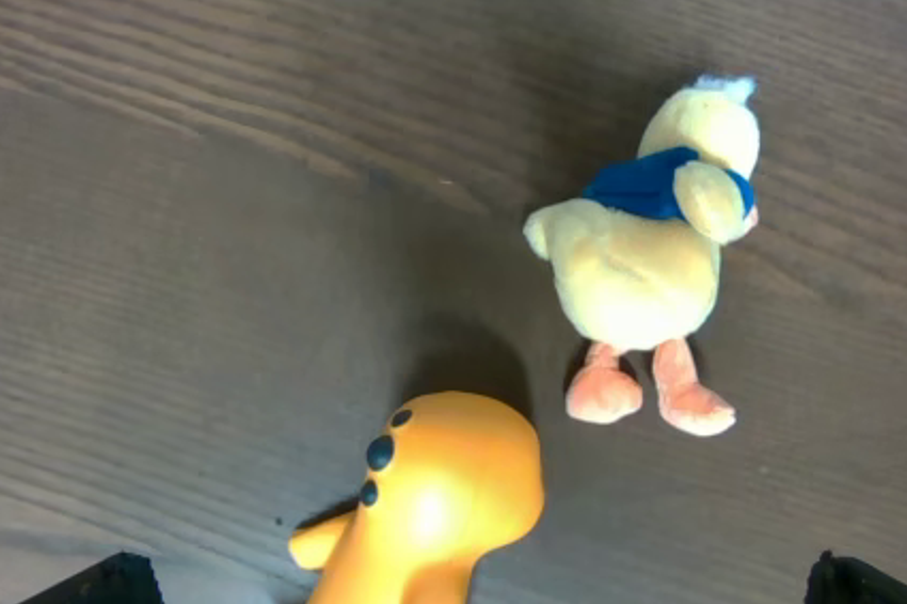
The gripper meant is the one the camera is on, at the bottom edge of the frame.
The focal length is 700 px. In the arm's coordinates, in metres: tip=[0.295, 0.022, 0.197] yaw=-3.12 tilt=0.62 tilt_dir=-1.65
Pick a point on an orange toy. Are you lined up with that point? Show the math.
Orange toy: pixel (451, 498)
Where the gripper would land if lowered vertically: (442, 513)
Offset right in the picture ≈ 0.003 m
Offset up in the picture ≈ 0.005 m
Picture right, in the arm's axes = (cos(yaw), sin(yaw)) = (cos(-3.12), sin(-3.12)) = (-1.000, -0.022)
Picture up, in the arm's axes = (-sin(yaw), cos(yaw)) = (0.022, -1.000)
Move = offset right × picture right + offset up × picture up = 0.003 × (-1.000, -0.022) + 0.005 × (0.022, -1.000) = (-0.003, -0.005) m
Target = tip + move = (0.295, 0.022) + (-0.003, -0.005) = (0.292, 0.017) m
Length of the move = √((-0.003)² + (-0.005)²) = 0.006 m
Lined up (within 0.02 m)? 0.006 < 0.02, so yes
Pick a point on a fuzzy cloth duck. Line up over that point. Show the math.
Fuzzy cloth duck: pixel (630, 240)
Where the gripper would land if lowered vertically: (442, 513)
Offset right in the picture ≈ 0.067 m
Offset up in the picture ≈ 0.098 m
Picture right, in the arm's axes = (cos(yaw), sin(yaw)) = (cos(-3.12), sin(-3.12)) = (-1.000, -0.022)
Picture up, in the arm's axes = (-sin(yaw), cos(yaw)) = (0.022, -1.000)
Move = offset right × picture right + offset up × picture up = 0.067 × (-1.000, -0.022) + 0.098 × (0.022, -1.000) = (-0.065, -0.099) m
Target = tip + move = (0.295, 0.022) + (-0.065, -0.099) = (0.230, -0.077) m
Length of the move = √((-0.065)² + (-0.099)²) = 0.118 m
Already lined up (within 0.02 m)? 0.118 ≥ 0.02, so no
